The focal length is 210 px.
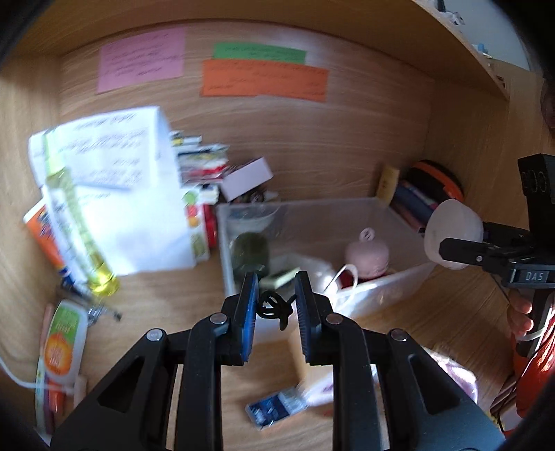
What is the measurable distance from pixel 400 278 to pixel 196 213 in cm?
24.7

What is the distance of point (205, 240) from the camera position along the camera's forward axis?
27.8 centimetres

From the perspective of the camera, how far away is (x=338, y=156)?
0.40 m

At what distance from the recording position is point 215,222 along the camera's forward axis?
278mm

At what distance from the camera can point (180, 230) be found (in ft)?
0.80

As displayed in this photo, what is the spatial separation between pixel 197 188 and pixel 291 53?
25.8 centimetres

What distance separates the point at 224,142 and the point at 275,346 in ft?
0.99

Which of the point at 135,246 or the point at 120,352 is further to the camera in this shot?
the point at 135,246

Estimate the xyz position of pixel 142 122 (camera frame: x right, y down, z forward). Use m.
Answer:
(-0.103, -0.078, 0.125)

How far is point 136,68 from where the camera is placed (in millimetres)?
199

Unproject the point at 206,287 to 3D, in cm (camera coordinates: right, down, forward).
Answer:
(-8.9, 8.0, 25.2)

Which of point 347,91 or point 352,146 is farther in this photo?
point 352,146

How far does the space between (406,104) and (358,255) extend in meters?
0.38

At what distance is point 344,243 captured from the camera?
34.3cm

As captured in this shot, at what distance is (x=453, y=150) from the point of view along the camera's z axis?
13.82 inches

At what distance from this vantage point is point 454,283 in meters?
0.27

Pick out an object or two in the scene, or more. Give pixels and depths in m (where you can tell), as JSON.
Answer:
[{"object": "dark blue card box", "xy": [274, 409]}, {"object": "pink round gadget", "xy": [369, 252], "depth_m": 0.249}, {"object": "yellow bottle", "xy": [82, 229]}, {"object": "small black hair tie", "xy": [274, 308]}, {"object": "clear plastic bin", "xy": [399, 283]}]

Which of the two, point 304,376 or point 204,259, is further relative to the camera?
point 204,259
